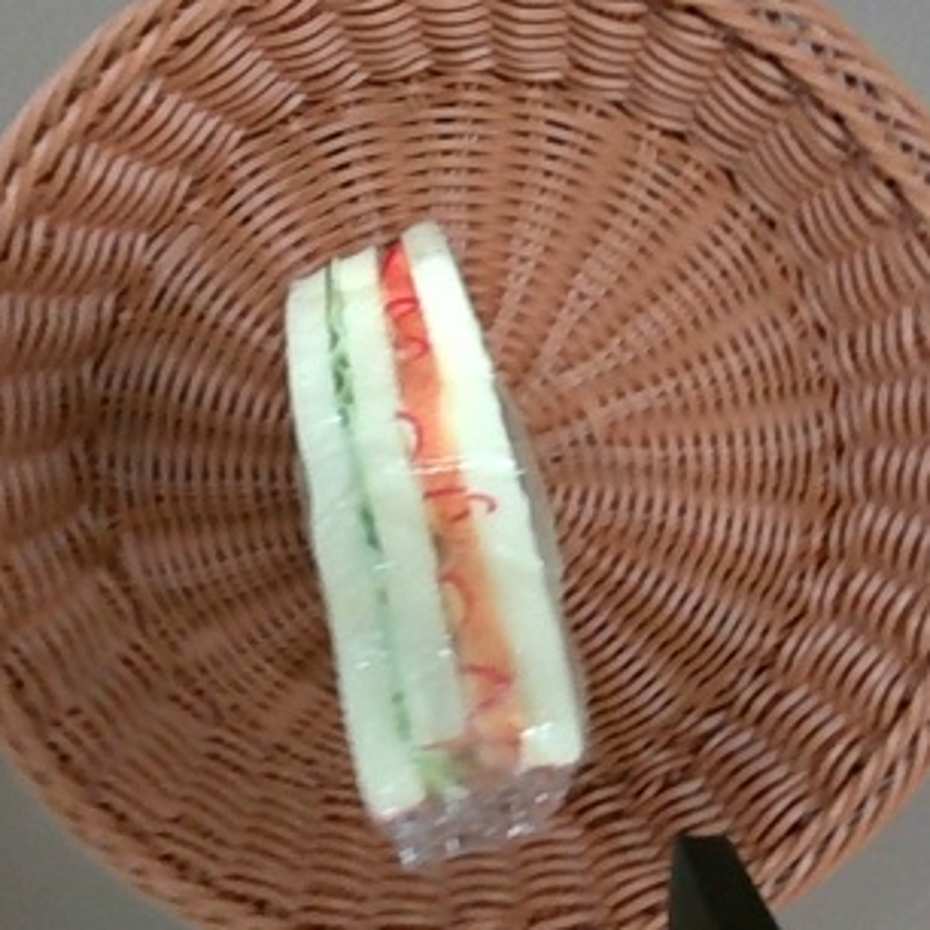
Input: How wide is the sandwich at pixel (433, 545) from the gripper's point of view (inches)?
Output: 2.0 inches
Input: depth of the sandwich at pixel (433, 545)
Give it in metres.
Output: 0.263 metres
